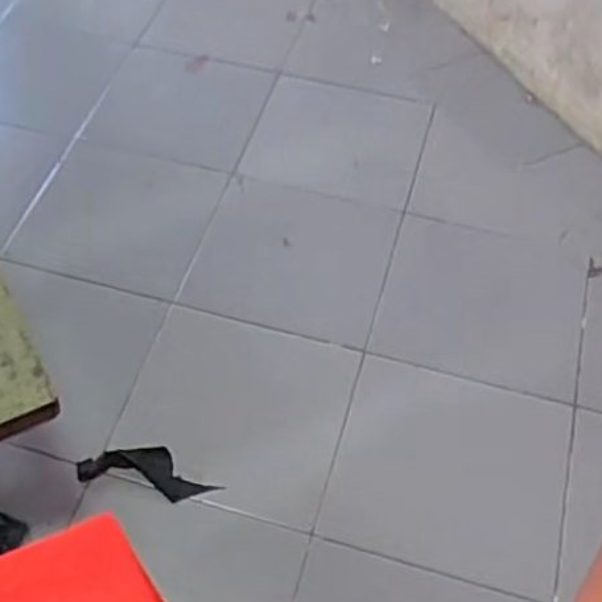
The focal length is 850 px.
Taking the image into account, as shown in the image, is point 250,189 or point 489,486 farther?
point 250,189

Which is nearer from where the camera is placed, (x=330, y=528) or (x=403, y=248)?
(x=330, y=528)

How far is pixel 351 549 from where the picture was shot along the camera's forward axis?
140.9cm

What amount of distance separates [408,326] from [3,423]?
1451 millimetres

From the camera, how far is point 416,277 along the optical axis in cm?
187.7

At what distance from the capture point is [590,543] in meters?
1.431

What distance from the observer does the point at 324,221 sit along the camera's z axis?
79.60 inches

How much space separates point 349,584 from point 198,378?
1.483 feet

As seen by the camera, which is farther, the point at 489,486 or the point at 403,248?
the point at 403,248

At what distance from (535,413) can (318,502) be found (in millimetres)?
427

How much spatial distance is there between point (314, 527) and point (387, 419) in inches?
9.84

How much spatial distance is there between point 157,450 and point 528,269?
34.89 inches

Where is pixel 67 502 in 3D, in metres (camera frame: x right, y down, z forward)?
(-0.402, 0.348, 1.424)

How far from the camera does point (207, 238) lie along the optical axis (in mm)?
1950

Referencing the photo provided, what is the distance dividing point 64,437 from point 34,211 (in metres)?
0.609

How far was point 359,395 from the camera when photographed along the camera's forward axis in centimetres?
158.3

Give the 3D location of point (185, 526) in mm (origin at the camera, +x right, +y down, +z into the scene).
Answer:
(-195, 379, 1403)

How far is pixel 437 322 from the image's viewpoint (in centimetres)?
189.3

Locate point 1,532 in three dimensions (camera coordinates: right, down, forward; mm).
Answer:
(-502, 390, 1376)

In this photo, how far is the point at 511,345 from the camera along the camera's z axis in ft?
6.200

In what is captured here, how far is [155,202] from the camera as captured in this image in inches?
77.64
